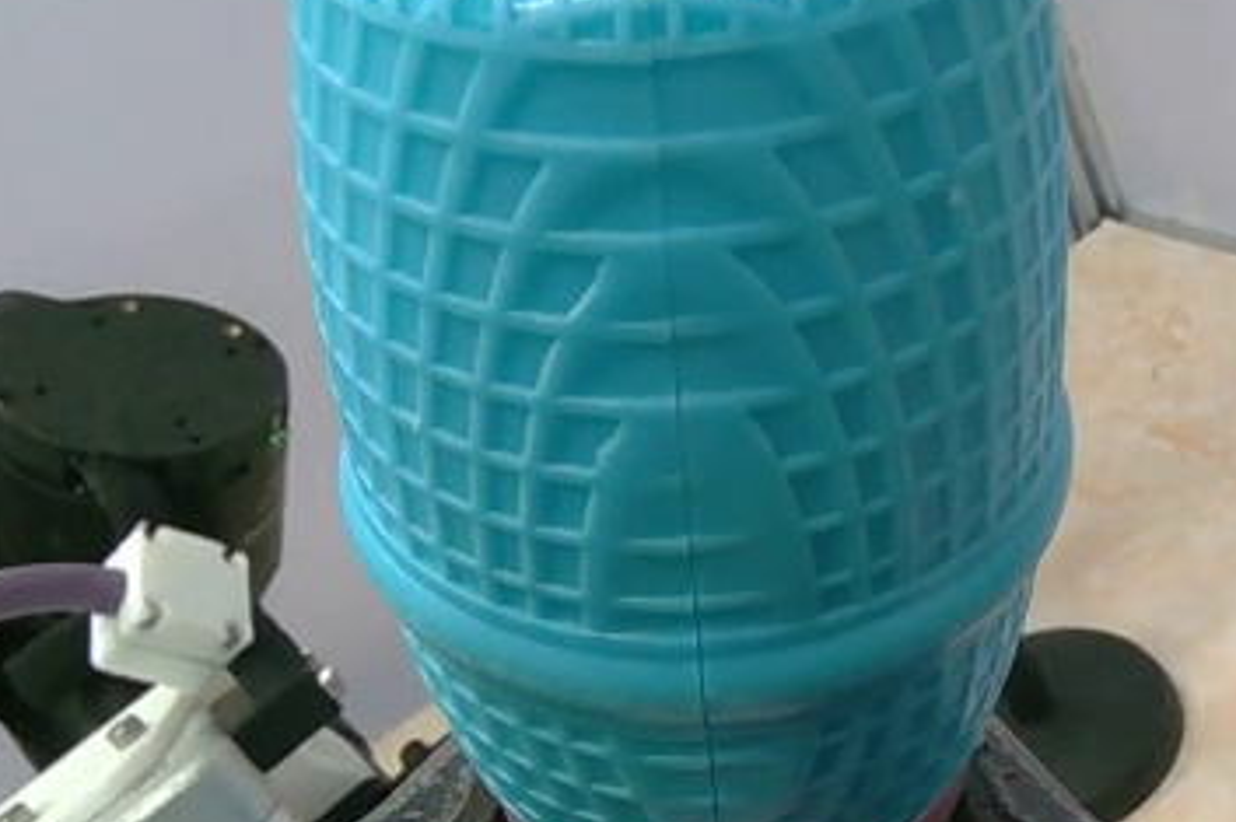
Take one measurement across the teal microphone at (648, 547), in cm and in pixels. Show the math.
Physical span ≈ 4.1 cm
Edge pixels: (367, 568), (1055, 518)
Span in the image = √((1055 − 367)² + (568 − 518)²) = 690 px
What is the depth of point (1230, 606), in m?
0.64
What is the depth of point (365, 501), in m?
0.09
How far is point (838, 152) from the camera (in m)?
0.07
